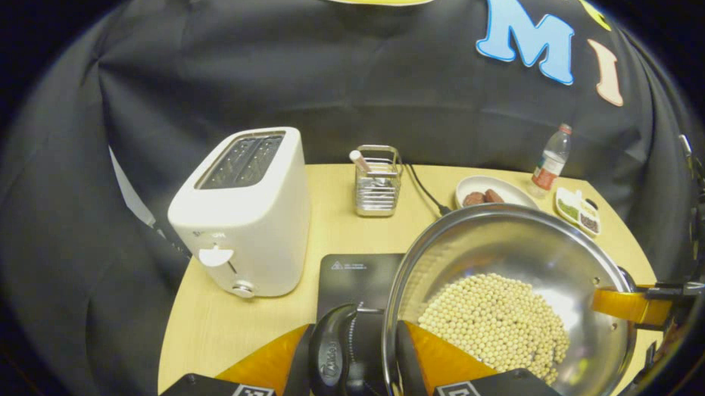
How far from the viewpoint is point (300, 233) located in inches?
13.79

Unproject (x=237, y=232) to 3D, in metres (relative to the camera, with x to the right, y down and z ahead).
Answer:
(-0.115, 0.038, 0.220)

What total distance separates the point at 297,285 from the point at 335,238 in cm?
11.4

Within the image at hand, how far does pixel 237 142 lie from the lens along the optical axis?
0.372 m

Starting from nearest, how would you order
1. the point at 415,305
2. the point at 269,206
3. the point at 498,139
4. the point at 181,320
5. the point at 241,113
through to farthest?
the point at 415,305 → the point at 269,206 → the point at 181,320 → the point at 241,113 → the point at 498,139

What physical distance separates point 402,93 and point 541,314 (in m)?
0.519

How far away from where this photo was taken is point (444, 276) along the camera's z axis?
0.691 feet

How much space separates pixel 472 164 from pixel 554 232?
0.458 m

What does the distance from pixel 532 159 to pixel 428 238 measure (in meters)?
0.675

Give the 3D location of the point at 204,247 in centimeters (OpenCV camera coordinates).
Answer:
(-17.0, 6.0, 23.5)

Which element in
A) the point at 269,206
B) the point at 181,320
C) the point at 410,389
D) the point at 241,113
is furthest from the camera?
the point at 241,113

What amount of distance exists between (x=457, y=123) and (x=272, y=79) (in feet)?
1.453

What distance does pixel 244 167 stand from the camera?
30.3cm

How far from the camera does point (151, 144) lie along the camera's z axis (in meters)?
0.495

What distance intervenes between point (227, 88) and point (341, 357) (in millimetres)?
573

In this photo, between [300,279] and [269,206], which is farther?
[300,279]

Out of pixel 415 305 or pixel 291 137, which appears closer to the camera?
pixel 415 305

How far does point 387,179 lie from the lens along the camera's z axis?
1.397ft

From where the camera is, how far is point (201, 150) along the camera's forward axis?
0.537m

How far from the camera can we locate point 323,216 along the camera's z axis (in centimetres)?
45.7

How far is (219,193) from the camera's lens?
240 millimetres

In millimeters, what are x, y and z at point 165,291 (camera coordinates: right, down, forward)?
(-537, 285, 486)

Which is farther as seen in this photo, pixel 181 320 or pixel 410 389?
pixel 181 320
